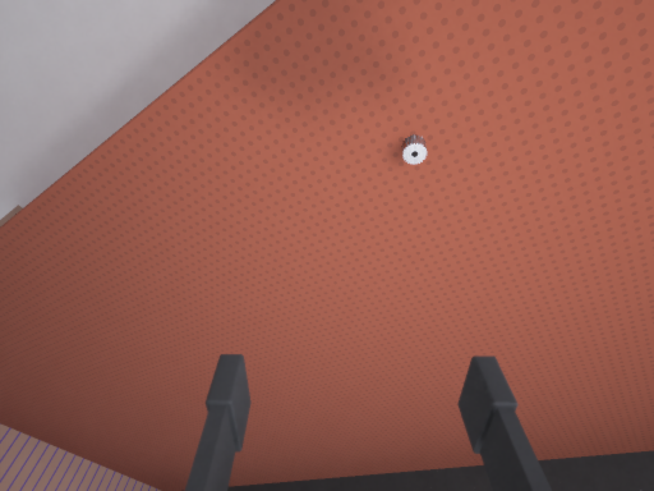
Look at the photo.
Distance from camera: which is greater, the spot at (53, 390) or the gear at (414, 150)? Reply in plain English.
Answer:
The spot at (53, 390), I'd say.
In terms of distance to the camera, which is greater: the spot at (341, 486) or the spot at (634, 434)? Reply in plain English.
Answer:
The spot at (341, 486) is the farther one.
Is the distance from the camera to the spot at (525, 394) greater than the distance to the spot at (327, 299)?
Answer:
Yes.
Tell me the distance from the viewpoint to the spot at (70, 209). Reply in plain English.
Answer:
Estimated at 526mm.
